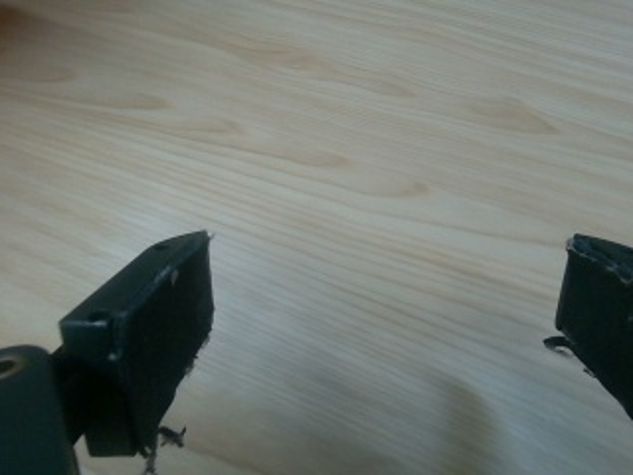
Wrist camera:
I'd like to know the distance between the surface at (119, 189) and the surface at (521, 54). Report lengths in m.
approximately 0.211m
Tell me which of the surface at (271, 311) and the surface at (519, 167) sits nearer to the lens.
the surface at (271, 311)
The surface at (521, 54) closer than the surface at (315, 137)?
no
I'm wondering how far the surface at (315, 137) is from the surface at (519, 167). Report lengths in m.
approximately 0.085m
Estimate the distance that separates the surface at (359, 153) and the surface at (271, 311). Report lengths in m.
approximately 0.078m
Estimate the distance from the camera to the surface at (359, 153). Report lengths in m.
approximately 0.174m
